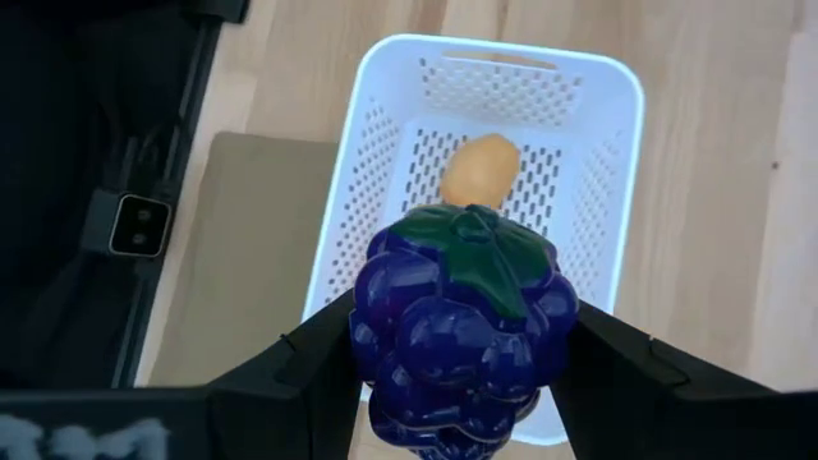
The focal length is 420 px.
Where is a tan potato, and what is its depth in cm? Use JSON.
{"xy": [483, 164], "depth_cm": 25.5}
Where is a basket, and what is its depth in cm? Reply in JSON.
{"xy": [447, 90], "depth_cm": 26.7}
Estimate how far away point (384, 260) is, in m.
0.080
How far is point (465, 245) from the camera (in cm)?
7.9
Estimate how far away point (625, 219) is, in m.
0.194
